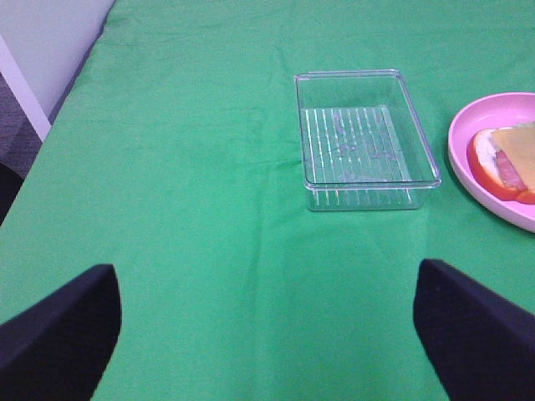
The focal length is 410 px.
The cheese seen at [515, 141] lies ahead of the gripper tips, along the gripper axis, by 343mm.
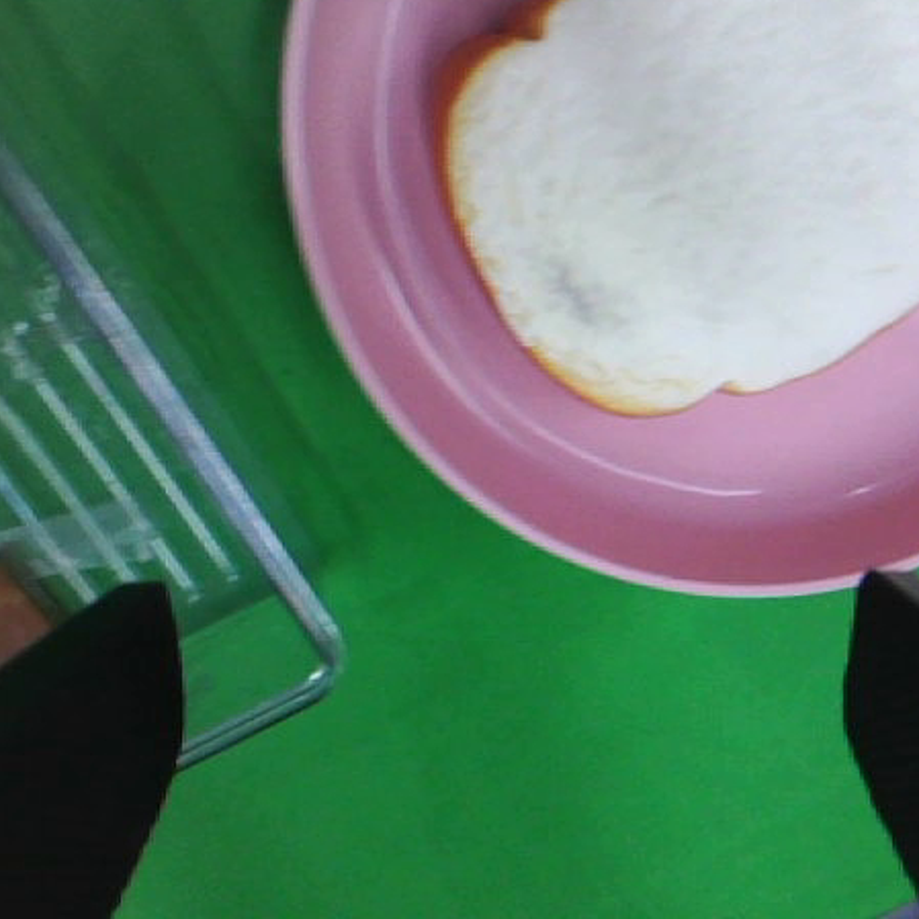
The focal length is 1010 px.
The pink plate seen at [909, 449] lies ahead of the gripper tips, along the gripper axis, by 134mm.
